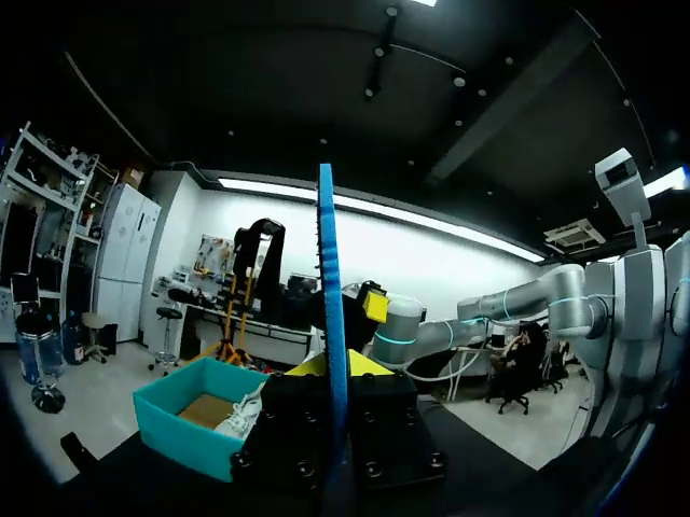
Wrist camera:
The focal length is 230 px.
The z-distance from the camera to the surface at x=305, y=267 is 320.1 centimeters.
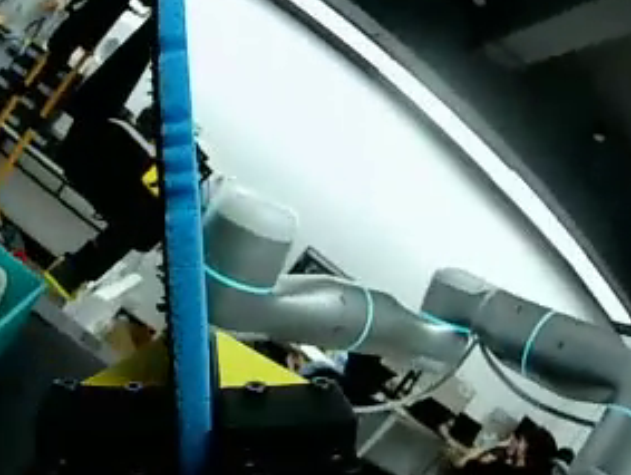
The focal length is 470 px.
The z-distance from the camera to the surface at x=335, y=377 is 208.7 centimeters.
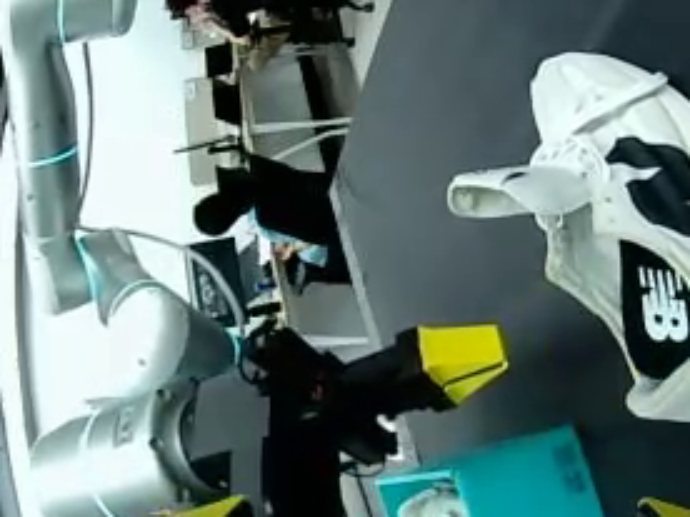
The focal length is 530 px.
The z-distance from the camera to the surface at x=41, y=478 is 34.1 centimeters.
